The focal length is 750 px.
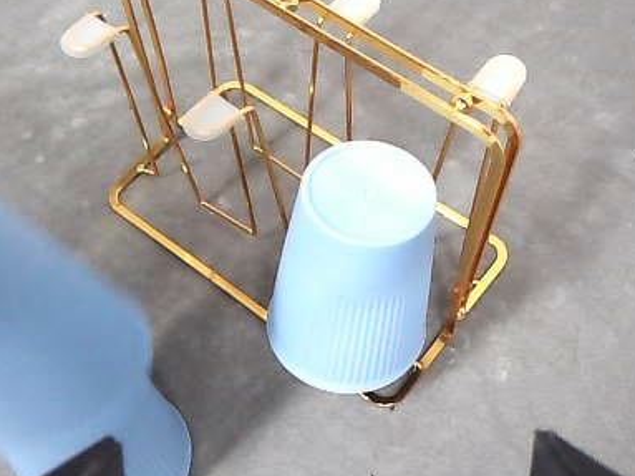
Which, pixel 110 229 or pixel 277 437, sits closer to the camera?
pixel 277 437

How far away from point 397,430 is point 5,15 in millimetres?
421

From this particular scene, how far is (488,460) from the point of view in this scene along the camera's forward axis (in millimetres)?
388

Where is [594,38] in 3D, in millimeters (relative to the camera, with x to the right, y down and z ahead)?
(197, -141, 540)

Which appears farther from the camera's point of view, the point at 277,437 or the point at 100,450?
the point at 277,437

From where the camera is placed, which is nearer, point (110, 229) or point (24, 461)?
point (24, 461)

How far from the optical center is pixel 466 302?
1.413 ft

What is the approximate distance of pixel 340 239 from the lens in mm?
294

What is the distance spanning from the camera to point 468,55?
537 mm

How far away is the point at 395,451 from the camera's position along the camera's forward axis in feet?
1.288

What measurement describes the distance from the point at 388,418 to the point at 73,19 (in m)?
0.379

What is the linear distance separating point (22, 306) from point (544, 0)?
0.456m

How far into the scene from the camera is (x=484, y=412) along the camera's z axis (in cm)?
40.2

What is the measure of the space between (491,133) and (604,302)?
0.623 ft

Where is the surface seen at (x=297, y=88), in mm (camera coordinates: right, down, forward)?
(-14, -104, 528)

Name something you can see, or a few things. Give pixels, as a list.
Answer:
- shiny gold wire cupholder (489, 166)

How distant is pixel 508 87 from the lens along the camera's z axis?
0.330 m

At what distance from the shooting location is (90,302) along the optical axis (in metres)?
0.278
